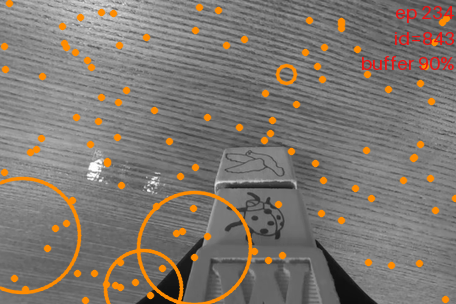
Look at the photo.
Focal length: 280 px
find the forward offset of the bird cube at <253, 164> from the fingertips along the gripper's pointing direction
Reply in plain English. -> About 2.3 cm along the axis.
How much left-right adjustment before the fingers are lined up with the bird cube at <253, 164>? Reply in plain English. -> Roughly 0.2 cm to the left.
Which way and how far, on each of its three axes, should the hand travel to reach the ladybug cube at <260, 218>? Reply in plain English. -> I'd say 0.1 cm to the right, 2.1 cm up and 0.9 cm back.
